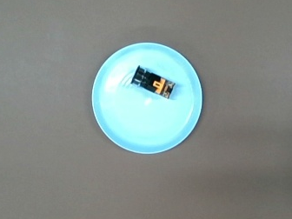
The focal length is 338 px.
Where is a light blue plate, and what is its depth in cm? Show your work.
Pixel: (144, 123)
Edge pixels: (91, 98), (202, 98)
Apparent size = 202 - 91 = 111 px
Physical size ≈ 18.8 cm
Distance from the camera = focal length · physical size / apparent size = 338 · 18.8 / 111 = 57.2 cm
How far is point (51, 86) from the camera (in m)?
0.577
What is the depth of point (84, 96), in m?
0.581
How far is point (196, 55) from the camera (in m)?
0.579
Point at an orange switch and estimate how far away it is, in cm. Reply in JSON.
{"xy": [154, 83], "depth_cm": 54.4}
